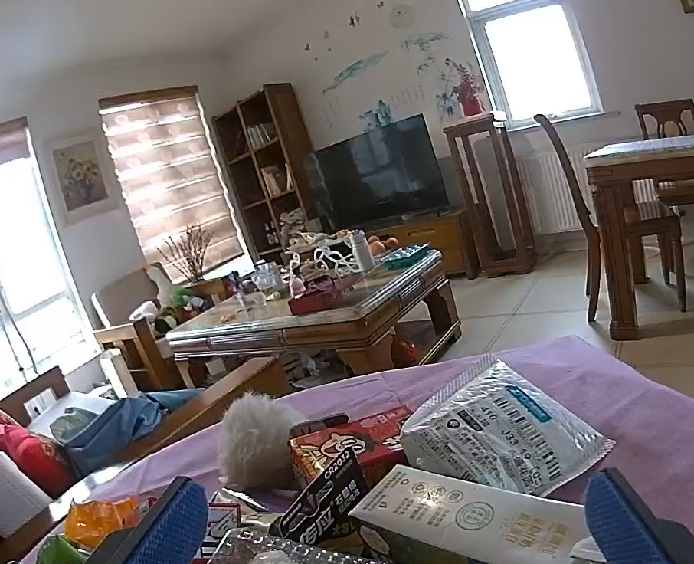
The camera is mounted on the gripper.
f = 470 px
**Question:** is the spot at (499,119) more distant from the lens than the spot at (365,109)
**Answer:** no

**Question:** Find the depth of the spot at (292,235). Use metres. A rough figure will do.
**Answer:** 4.3

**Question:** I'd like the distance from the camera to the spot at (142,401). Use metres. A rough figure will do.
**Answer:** 1.0

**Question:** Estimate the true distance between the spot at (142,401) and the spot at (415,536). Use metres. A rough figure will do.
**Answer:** 1.0

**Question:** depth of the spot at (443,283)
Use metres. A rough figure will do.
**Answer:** 2.4

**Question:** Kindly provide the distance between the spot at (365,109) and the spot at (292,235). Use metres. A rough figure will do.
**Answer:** 1.3

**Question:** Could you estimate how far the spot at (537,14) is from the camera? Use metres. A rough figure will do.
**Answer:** 2.9

